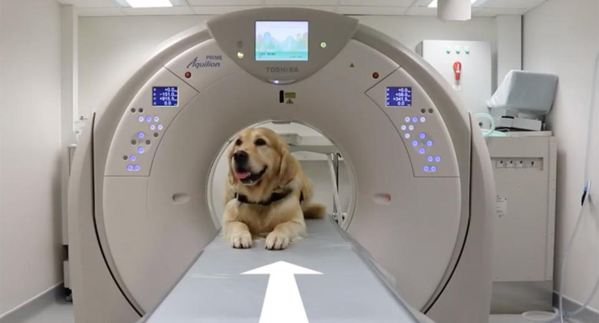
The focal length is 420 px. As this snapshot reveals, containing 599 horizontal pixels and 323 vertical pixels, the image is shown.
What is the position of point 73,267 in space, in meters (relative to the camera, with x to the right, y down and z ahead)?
(-0.61, 0.28, 1.13)

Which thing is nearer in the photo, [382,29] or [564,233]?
[564,233]

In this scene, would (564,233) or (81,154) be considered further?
(564,233)

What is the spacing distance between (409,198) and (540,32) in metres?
2.91

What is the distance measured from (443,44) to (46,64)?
316 centimetres

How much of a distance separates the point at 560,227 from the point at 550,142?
0.63 metres

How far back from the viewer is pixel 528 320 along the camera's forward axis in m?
2.84

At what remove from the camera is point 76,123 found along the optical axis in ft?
10.1

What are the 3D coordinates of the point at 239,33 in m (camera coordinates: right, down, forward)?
(-0.17, -0.36, 1.19)

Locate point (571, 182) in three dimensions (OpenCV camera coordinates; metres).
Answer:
(1.88, 0.14, 2.92)

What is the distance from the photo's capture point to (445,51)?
3586 millimetres

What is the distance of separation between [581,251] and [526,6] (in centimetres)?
194

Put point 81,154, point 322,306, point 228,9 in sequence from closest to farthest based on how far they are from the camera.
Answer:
point 322,306 → point 81,154 → point 228,9

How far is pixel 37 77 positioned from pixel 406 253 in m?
2.97

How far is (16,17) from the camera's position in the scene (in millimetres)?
2732

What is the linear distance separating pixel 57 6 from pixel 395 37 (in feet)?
9.10

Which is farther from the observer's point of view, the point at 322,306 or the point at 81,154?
the point at 81,154

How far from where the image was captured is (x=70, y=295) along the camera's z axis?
3148mm

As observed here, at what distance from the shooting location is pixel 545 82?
10.0 feet

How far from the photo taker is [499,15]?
11.9 ft

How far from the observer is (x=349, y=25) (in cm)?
120

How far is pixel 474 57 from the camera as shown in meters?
3.61

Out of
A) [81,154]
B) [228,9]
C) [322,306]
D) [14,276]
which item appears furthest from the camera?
[228,9]
